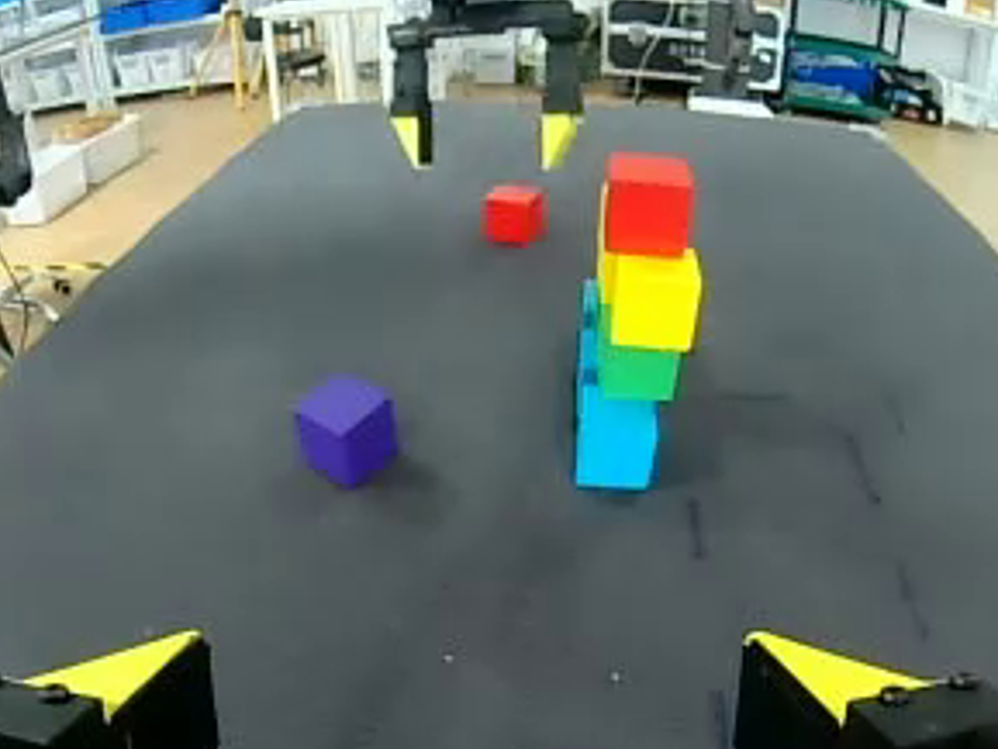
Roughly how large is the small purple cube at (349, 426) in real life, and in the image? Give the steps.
Actual size ≈ 4.2 cm
Edges: (309, 457), (389, 397)
Apparent size = √((389 - 309)² + (457 - 397)²) = 100 px
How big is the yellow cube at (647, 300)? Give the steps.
Actual size ≈ 3.4 cm
Edges: (606, 300), (699, 300)
Apparent size = 699 - 606 = 93 px
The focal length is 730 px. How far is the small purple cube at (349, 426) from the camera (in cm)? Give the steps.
Distance = focal length × actual size / apparent size = 730 × 4.2 / 100 = 30.7 cm
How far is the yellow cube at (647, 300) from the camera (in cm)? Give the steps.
Distance = focal length × actual size / apparent size = 730 × 3.4 / 93 = 26.7 cm
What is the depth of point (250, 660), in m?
0.226
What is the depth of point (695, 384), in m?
0.350
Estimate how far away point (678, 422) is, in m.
0.327
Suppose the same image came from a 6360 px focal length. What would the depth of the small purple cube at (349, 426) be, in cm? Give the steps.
Distance = focal length × actual size / apparent size = 6360 × 4.2 / 100 = 267.1 cm
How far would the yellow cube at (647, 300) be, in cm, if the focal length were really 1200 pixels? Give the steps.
Distance = focal length × actual size / apparent size = 1200 × 3.4 / 93 = 43.9 cm
